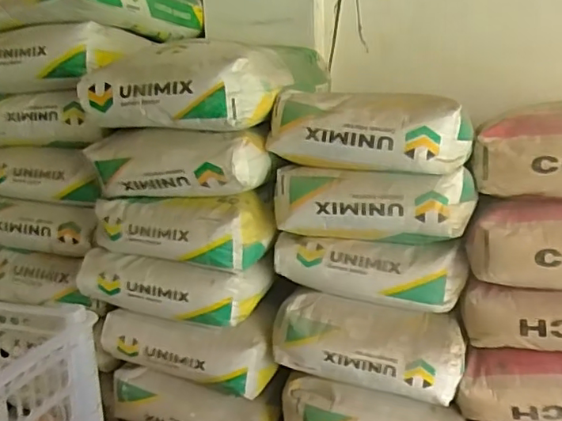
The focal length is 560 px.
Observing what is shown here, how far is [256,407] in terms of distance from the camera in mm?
1113

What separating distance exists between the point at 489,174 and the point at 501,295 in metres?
0.208

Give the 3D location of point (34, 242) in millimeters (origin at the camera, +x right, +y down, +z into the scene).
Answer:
(-551, 72, 1251)

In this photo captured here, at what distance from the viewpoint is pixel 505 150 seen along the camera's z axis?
37.09 inches

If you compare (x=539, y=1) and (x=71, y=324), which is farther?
(x=539, y=1)

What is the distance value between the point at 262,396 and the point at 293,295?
0.214m

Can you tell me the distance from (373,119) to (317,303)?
364mm

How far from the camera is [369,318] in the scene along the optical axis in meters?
1.007

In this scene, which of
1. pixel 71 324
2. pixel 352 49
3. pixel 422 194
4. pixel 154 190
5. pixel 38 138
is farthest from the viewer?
pixel 352 49

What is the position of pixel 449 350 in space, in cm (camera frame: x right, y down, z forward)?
(29.5, 24.5, 97.7)

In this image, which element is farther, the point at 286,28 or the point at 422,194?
the point at 286,28

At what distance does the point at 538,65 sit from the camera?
1468mm

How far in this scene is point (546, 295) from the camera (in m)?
0.923

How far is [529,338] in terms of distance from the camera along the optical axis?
3.090 ft

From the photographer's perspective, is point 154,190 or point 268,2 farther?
point 268,2

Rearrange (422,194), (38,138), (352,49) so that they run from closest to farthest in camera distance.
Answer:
1. (422,194)
2. (38,138)
3. (352,49)

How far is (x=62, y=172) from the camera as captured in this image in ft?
4.033

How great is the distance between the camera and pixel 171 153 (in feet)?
3.299

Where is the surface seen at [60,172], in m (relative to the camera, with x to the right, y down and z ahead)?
(-0.485, -0.083, 1.230)

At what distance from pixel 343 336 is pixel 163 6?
86.7cm

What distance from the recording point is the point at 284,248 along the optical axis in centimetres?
107.8

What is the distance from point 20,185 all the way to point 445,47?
1096 mm

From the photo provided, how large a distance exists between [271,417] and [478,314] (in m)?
0.462
